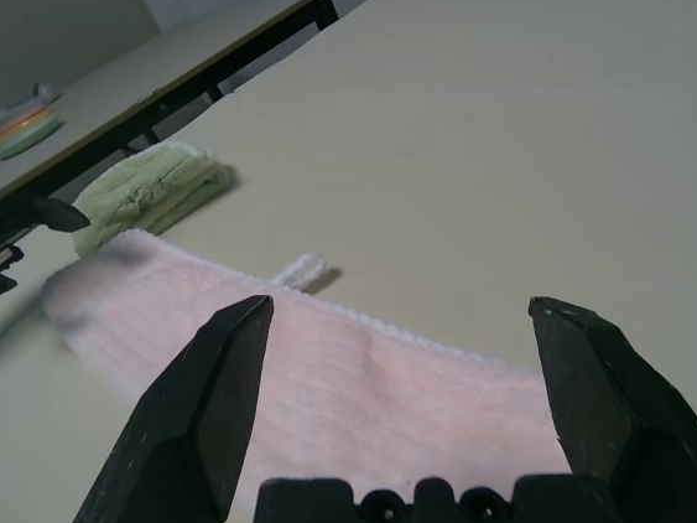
1. the depth at point <25, 278>, in centimetres? Don't use digits.
Fifty-two centimetres
2. Work out whether point <336, 443> or point <336, 258> is the more distant one.
Point <336, 258>
3. What depth would a depth sensor at the camera report for point <160, 221>, in centimetres? Don't use digits.
Forty-nine centimetres
4. What's the camera-distance offset of point <363, 118> beyond point <229, 268>, in centimetres? Don't use digits.
Fifteen centimetres
5. Let me know the depth of point <339, 259>. (Unit: centimetres) Don't use digits.
Thirty-four centimetres
6. If I drew a straight line from point <339, 259> to point <229, 268>, how long would it be, in centimetres? Don't use digits.
Nine centimetres
